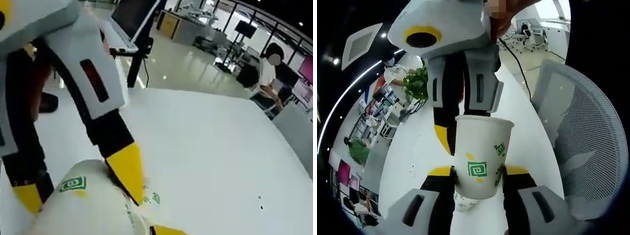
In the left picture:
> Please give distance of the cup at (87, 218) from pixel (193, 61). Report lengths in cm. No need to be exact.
~398 cm
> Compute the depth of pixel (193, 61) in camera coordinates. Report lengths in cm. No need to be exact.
I'd estimate 375 cm.
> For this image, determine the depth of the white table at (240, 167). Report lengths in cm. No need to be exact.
Maybe 49 cm.
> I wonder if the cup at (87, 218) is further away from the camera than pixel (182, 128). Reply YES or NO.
NO.
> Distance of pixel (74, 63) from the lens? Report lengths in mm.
The depth is 93 mm.
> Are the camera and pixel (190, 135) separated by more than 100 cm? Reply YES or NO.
NO.
